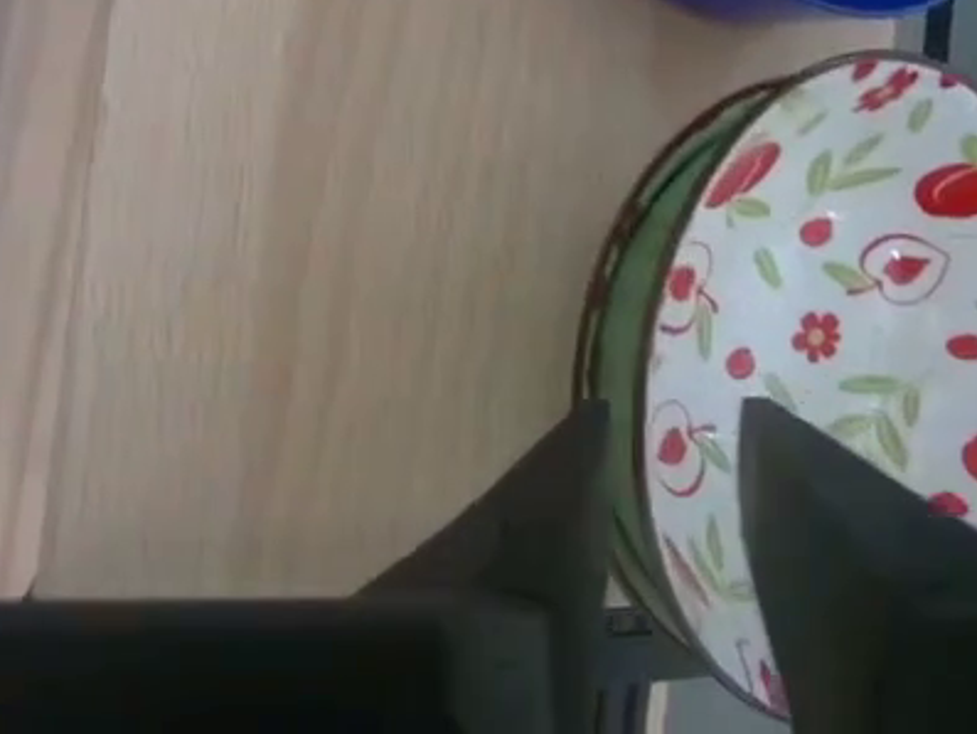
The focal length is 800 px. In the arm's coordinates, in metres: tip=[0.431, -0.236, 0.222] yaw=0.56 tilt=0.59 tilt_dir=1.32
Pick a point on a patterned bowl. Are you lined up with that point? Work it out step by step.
Patterned bowl: pixel (860, 341)
Going straight down, the gripper lands at: (509, 391)
Offset right in the picture: about 0.073 m
Offset up in the picture: about 0.012 m
Picture right, in the arm's axes = (cos(yaw), sin(yaw)) = (cos(0.56), sin(0.56)) = (0.847, 0.531)
Picture up, in the arm's axes = (-sin(yaw), cos(yaw)) = (-0.531, 0.847)
Move = offset right * picture right + offset up * picture up = 0.073 * (0.847, 0.531) + 0.012 * (-0.531, 0.847) = (0.055, 0.049) m
Target = tip + move = (0.431, -0.236) + (0.055, 0.049) = (0.486, -0.187) m
Length of the move = sqrt(0.055^2 + 0.049^2) = 0.074 m
Lined up (within 0.02 m)? 0.074 >= 0.02, so no
